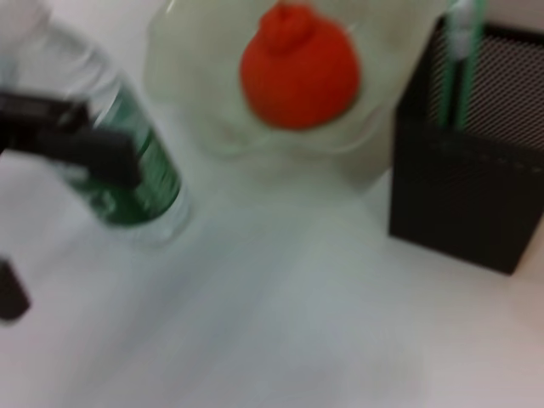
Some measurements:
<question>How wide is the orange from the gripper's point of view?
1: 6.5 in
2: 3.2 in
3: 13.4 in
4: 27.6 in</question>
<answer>2</answer>
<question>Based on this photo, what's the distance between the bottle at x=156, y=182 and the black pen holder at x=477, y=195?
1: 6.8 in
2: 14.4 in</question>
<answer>1</answer>
